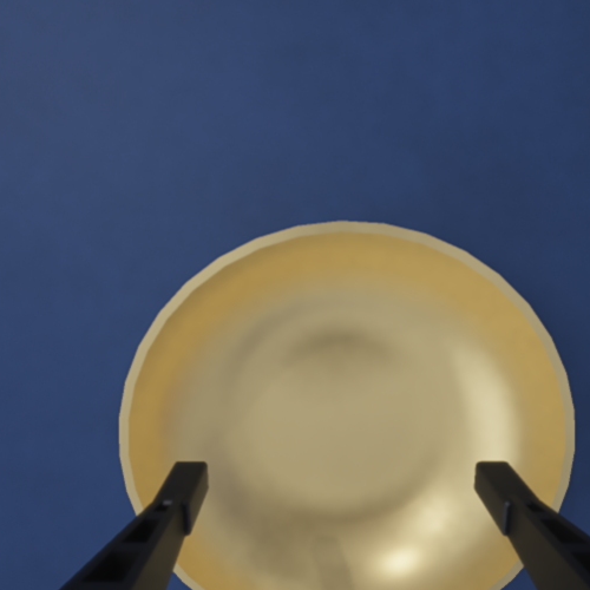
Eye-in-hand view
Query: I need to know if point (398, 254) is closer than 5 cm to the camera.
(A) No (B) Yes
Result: A
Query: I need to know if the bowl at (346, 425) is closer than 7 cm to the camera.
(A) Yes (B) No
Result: B
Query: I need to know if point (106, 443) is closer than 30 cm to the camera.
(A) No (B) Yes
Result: B
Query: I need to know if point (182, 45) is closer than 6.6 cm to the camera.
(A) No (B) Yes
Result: A
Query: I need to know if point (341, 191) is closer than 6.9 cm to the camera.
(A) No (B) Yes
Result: A
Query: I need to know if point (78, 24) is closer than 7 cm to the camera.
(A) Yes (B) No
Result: B
